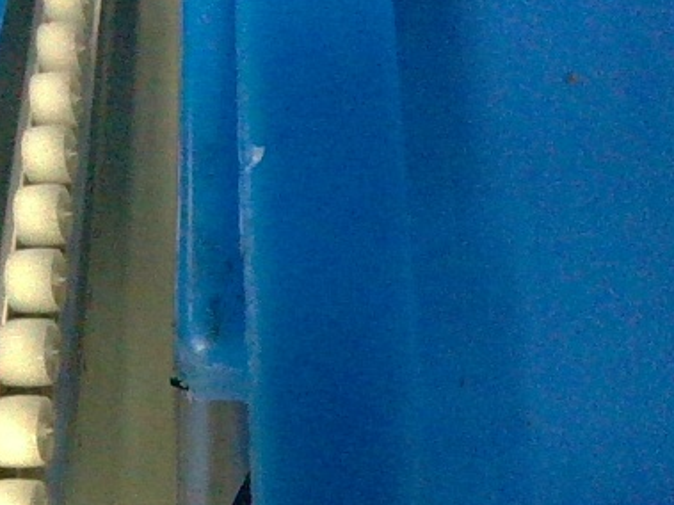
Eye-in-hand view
Need depth of the spot at pixel (x=338, y=200) from the camera.
A) 21.5 cm B) 39.1 cm C) 11.9 cm D) 6.5 cm
D
Of the two, the spot at pixel (x=70, y=105) and the spot at pixel (x=328, y=237), which is closest to the camera?
A) the spot at pixel (x=70, y=105) B) the spot at pixel (x=328, y=237)
B
How far is the spot at pixel (x=488, y=4) beyond the spot at pixel (x=457, y=386) as seen from the camera?
A) 15.1 cm B) 1.9 cm C) 7.6 cm D) 3.9 cm
D
Which object lies further away from the lens, the spot at pixel (x=507, y=4) or the spot at pixel (x=472, y=406)?
A) the spot at pixel (x=507, y=4) B) the spot at pixel (x=472, y=406)
A
How far is the spot at pixel (x=338, y=200) away from the spot at pixel (x=472, y=406)?
A) 17.3 cm B) 29.2 cm
A
